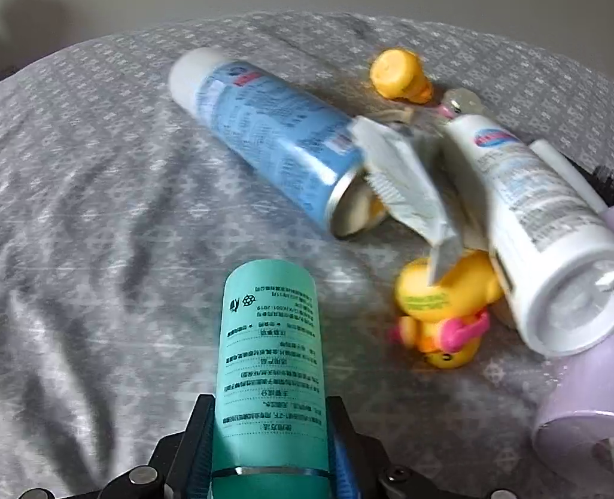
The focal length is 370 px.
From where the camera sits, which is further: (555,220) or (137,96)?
(137,96)

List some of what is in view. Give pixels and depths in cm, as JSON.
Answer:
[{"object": "bottle", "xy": [268, 452], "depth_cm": 8.4}]

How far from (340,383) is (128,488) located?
0.09 meters

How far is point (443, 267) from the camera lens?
113 millimetres

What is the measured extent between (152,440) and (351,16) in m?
0.45

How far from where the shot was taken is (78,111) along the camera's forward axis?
0.26 meters

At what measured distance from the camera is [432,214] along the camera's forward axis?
10.8 centimetres

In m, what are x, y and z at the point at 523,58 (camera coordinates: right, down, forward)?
(0.266, -0.242, 0.350)

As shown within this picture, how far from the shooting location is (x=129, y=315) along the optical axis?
144mm

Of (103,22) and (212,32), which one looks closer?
(212,32)

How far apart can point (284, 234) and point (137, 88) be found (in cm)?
21.6

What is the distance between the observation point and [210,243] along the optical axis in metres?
0.17

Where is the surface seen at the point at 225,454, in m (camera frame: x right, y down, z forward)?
(-0.021, 0.054, 0.086)

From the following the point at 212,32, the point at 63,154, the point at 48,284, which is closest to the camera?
the point at 48,284

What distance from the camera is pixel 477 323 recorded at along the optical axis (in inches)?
4.71

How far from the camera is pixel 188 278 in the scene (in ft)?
0.51

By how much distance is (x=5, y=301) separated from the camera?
145 mm

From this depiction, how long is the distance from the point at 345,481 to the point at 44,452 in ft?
0.39
